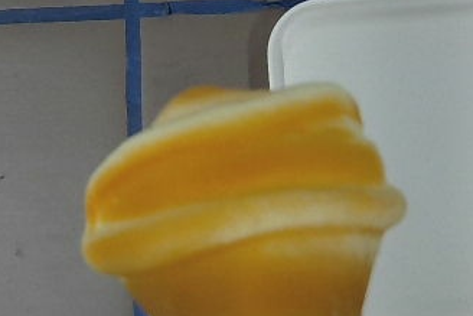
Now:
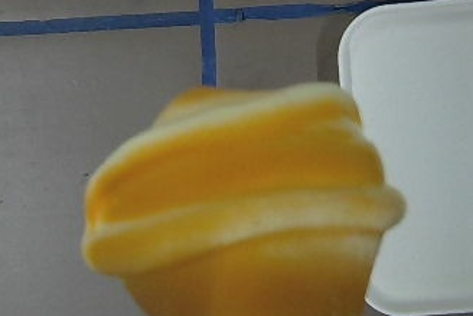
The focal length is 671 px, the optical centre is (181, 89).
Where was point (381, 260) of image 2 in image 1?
hidden
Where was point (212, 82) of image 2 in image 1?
[137, 80]
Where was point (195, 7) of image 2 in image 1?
[120, 1]
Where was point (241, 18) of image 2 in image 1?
[168, 12]
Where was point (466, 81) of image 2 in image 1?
[409, 83]
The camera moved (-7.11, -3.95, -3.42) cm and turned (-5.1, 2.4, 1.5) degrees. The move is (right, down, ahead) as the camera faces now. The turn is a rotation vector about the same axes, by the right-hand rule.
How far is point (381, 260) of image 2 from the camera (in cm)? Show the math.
Same point in image 1: hidden, so can't triangulate
Estimated depth ≈ 48.2 cm
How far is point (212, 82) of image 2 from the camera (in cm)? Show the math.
Same point in image 1: (137, 80)
Lens distortion: small
Without the rotation = (137, 80) rotated by (5.1, -2.4, -1.5) degrees = (107, 21)
Parallax in x = 107 - 212 = -105 px
Pixels from centre = 107 - 181 = -74 px
Depth = (focal length * move right - pixels from centre * move ahead) / parallax = (671 * (-7.11) - (-74) * (-3.42)) / (-105) = (-4770.81 - 253.08) / (-105) = -5023.89 / (-105) = 47.8 cm
